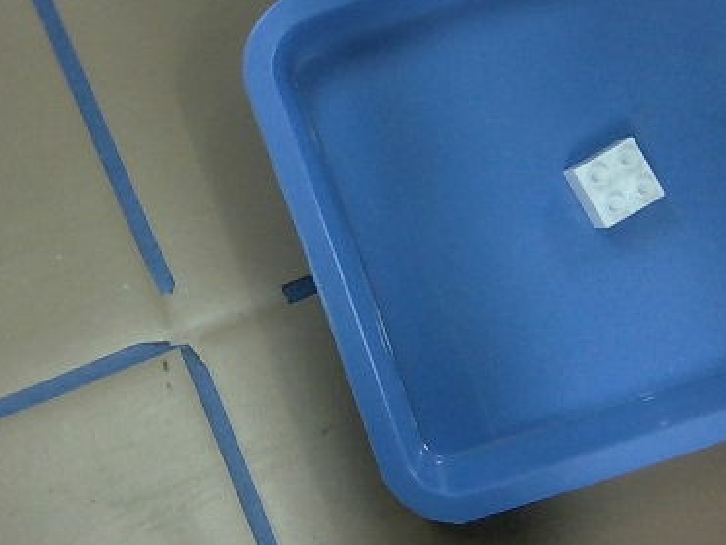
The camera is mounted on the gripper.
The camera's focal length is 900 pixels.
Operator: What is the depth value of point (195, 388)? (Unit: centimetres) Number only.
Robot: 46.3
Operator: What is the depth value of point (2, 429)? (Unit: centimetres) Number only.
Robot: 45.9
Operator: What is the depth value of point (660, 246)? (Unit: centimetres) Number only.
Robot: 46.8
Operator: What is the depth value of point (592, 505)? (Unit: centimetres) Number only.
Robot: 47.7
